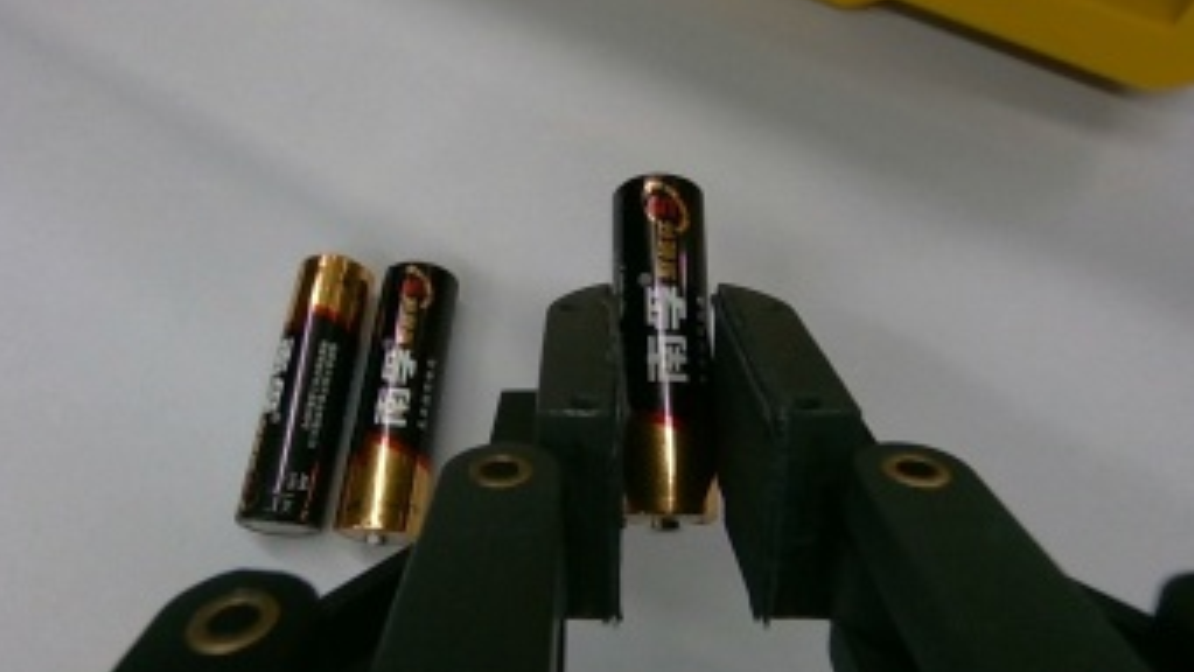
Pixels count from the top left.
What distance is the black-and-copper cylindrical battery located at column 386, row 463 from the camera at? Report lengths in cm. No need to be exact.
12cm
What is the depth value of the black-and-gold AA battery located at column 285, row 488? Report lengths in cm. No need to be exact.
12cm
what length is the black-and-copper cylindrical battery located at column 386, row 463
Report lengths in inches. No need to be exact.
2in
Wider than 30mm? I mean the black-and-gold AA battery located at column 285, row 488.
nope
